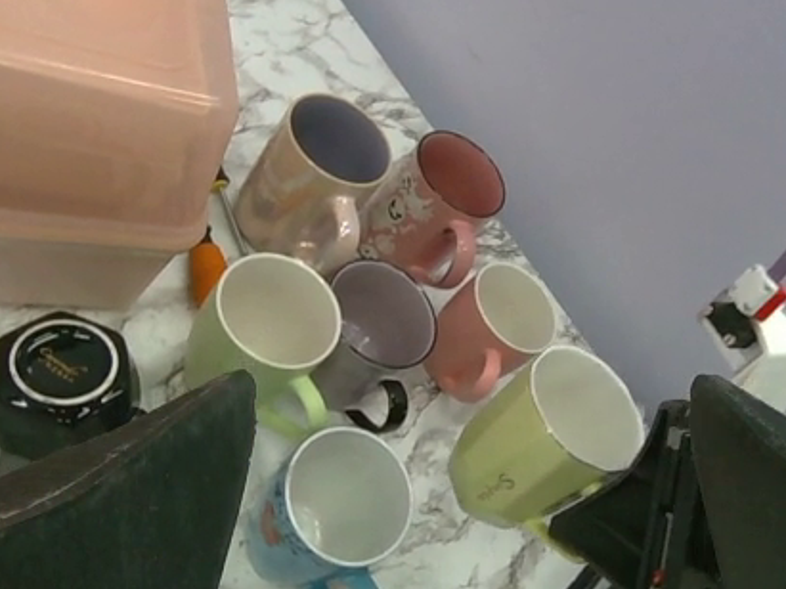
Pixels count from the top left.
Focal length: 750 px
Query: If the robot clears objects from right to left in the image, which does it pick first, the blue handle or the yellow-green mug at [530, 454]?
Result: the yellow-green mug
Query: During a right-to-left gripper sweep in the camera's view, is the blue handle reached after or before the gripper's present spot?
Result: after
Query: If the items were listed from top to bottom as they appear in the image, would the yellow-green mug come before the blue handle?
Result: yes
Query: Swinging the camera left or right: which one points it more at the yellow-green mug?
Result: right
